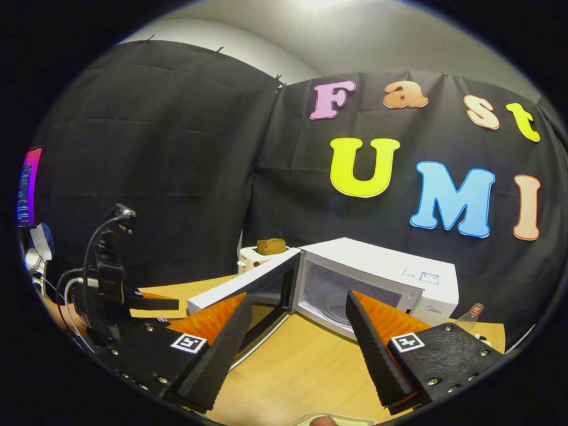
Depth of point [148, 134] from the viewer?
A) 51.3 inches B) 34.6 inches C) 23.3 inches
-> B
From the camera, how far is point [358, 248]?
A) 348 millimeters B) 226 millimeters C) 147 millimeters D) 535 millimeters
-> D
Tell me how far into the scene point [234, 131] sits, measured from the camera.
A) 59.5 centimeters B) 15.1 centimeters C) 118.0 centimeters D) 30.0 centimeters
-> C
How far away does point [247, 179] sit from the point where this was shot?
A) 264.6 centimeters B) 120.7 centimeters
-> B
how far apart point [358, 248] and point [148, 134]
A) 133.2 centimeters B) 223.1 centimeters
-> A
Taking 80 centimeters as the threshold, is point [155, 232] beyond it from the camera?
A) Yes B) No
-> A
